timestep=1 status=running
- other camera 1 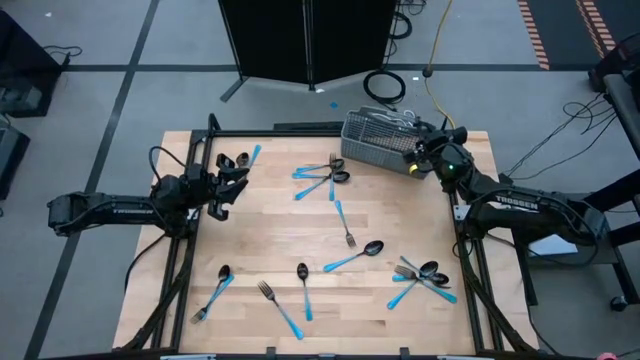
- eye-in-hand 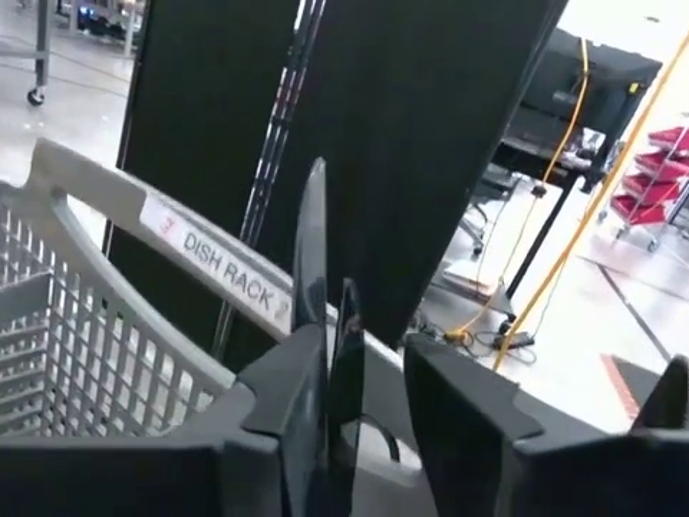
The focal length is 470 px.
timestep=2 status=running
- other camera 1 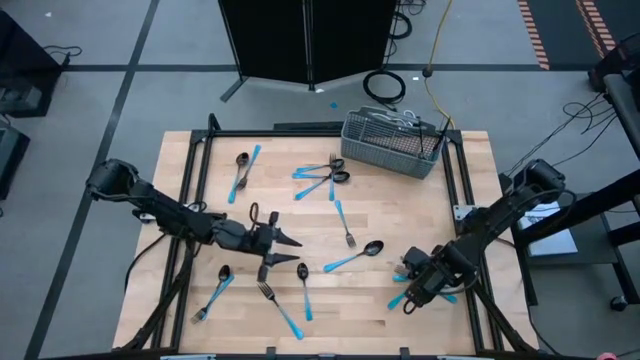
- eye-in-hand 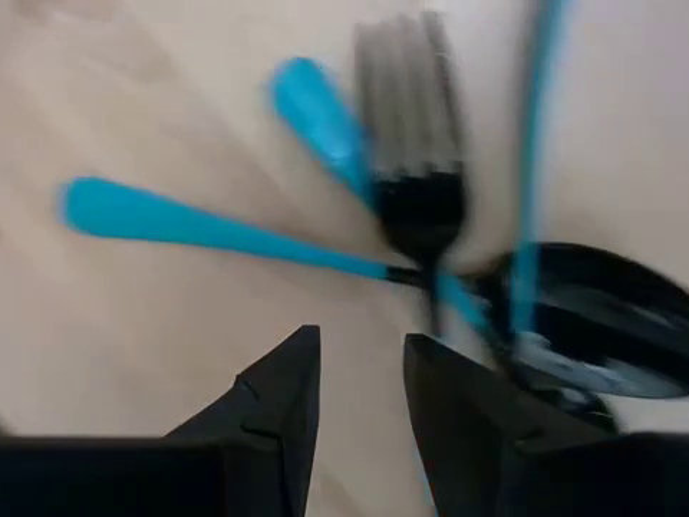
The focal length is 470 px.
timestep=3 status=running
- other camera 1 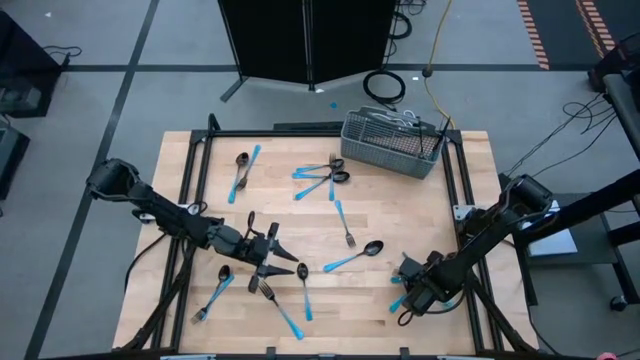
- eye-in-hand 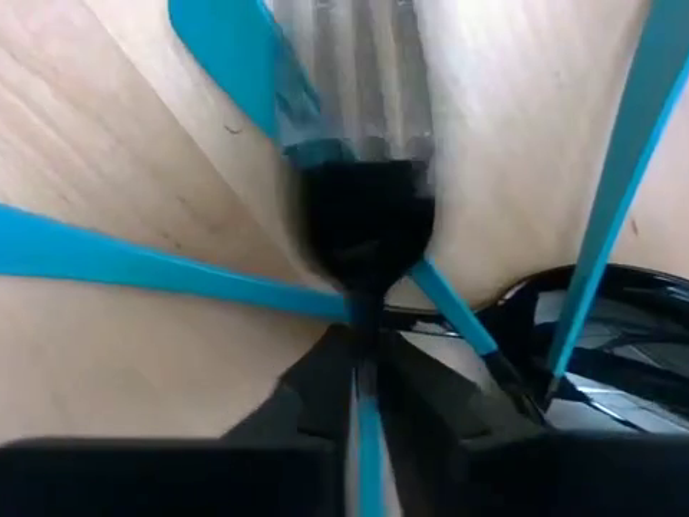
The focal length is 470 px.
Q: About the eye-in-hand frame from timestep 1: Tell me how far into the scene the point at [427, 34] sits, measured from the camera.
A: Depth: 1.047 meters.
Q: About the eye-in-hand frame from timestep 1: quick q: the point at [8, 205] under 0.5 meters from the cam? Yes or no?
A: Yes.
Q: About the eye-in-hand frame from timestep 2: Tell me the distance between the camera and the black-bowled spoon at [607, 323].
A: Estimated at 0.121 meters.
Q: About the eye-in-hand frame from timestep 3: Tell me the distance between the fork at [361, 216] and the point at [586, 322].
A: Roughly 0.054 meters in a straight line.
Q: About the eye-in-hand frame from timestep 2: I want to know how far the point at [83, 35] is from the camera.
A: About 0.141 meters from the camera.
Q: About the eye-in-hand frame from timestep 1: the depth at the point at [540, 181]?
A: 2.305 meters or so.
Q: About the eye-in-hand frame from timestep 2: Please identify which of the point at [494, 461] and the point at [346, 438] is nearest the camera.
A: The point at [494, 461] sits closer.
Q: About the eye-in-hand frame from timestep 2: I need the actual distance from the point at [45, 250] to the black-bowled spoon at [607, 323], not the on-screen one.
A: approx 0.185 meters
